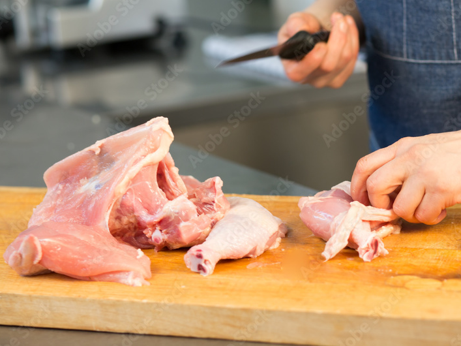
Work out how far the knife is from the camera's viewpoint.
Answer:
47.8 inches
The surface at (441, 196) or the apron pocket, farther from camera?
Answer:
the apron pocket
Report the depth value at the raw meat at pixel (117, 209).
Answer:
41.7 inches
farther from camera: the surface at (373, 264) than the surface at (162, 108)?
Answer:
no
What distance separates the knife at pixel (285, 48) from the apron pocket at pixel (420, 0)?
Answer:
6.5 inches
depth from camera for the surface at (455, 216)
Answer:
42.5 inches
